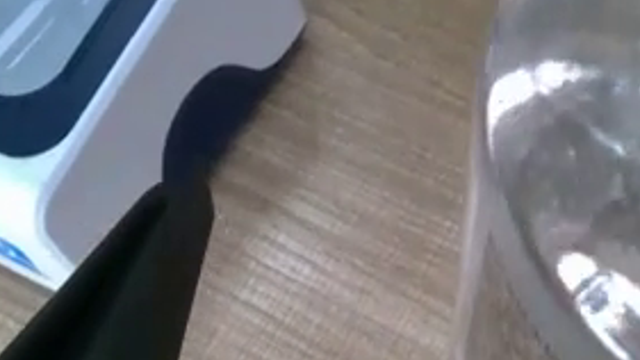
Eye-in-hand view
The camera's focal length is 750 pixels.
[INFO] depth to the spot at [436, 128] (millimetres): 234
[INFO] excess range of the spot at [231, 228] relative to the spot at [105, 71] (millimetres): 56
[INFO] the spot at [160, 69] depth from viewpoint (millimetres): 182
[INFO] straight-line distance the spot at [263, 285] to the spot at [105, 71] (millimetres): 77
